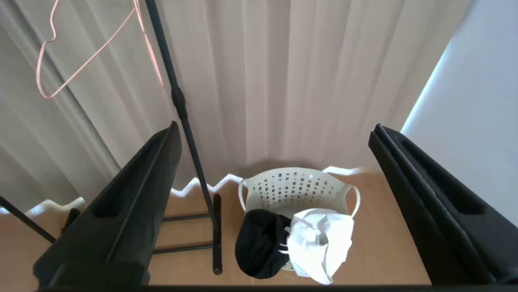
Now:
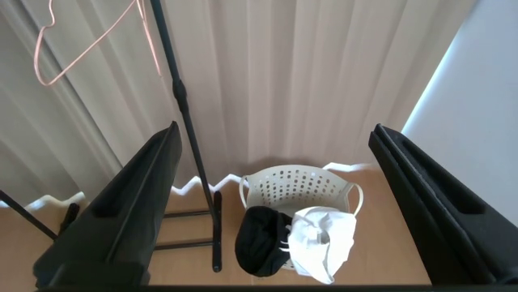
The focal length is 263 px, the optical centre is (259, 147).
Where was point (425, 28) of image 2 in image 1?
[419, 32]
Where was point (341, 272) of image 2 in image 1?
[340, 272]
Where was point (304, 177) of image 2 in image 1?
[302, 179]
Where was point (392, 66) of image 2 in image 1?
[387, 69]
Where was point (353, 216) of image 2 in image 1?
[350, 217]
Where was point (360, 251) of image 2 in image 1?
[358, 251]
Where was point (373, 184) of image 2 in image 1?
[372, 186]
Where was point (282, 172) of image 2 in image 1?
[280, 174]
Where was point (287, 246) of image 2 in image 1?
[286, 249]
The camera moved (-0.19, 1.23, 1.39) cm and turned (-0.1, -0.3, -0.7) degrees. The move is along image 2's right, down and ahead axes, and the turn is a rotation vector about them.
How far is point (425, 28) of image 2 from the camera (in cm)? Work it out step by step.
In image 1: (419, 32)
Lens distortion: small
Without the rotation = (419, 32) rotated by (0.1, 0.3, 0.7) degrees = (422, 33)
Disparity in y = 33 - 28 = 5 px, too small to triangulate
Depth ≈ 94.5 cm
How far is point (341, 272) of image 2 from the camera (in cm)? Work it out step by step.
In image 1: (340, 272)
Lens distortion: small
Without the rotation = (340, 272) rotated by (0.1, 0.3, 0.7) degrees = (340, 273)
Disparity in x = 340 - 341 = -1 px, too small to triangulate
Depth ≈ 117.8 cm
